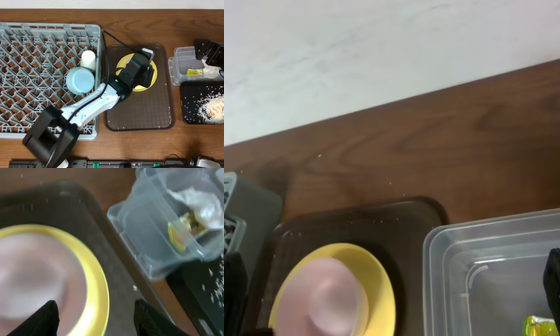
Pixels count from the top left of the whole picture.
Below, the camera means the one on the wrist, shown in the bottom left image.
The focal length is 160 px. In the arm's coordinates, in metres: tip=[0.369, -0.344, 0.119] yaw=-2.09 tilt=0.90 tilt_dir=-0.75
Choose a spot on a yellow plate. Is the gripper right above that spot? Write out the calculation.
Yellow plate: pixel (23, 280)
Where the gripper would land: (66, 314)
Offset right in the image ≈ -0.058 m
Offset up in the image ≈ 0.038 m
Image right, in the arm's axes = (cos(yaw), sin(yaw)) = (cos(-2.09), sin(-2.09)) = (-0.496, -0.868)
Image up, in the arm's axes = (-sin(yaw), cos(yaw)) = (0.868, -0.496)
Move = offset right × image right + offset up × image up = -0.058 × (-0.496, -0.868) + 0.038 × (0.868, -0.496) = (0.062, 0.031) m
Target = tip + move = (0.369, -0.344) + (0.062, 0.031) = (0.431, -0.313) m
Length of the move = √(0.062² + 0.031²) = 0.069 m
Lined up (within 0.02 m)? 0.069 ≥ 0.02, so no
